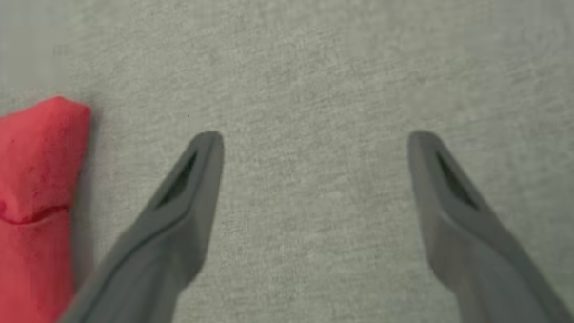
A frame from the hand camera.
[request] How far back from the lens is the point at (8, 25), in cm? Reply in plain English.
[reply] The depth of the point at (8, 25) is 30.4 centimeters.
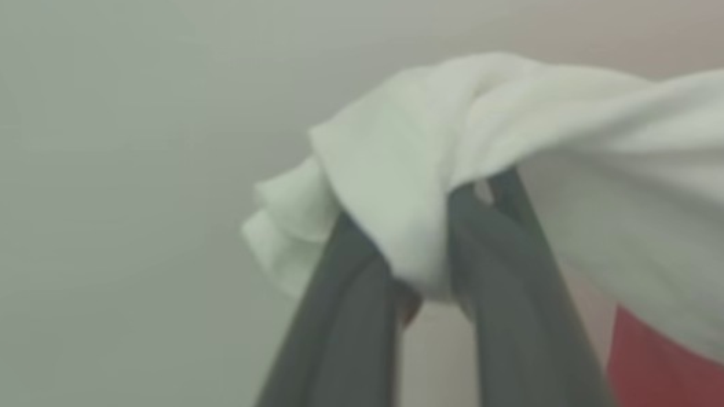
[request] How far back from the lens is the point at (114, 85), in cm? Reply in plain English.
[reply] The depth of the point at (114, 85) is 28.9 centimeters.
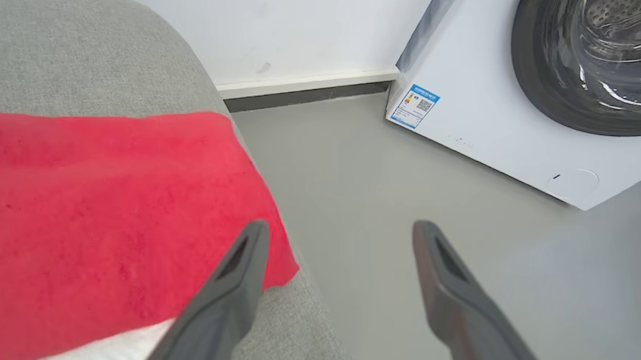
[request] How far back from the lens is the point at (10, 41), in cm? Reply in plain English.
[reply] The depth of the point at (10, 41) is 26.6 centimeters.
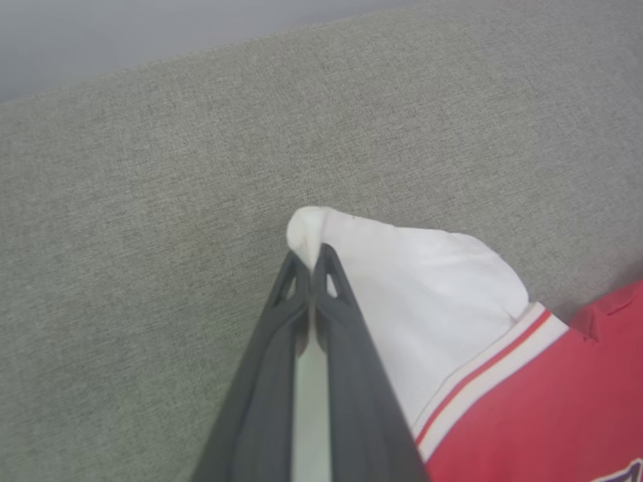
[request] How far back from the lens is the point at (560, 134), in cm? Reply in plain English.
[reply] The depth of the point at (560, 134) is 21.6 centimeters.
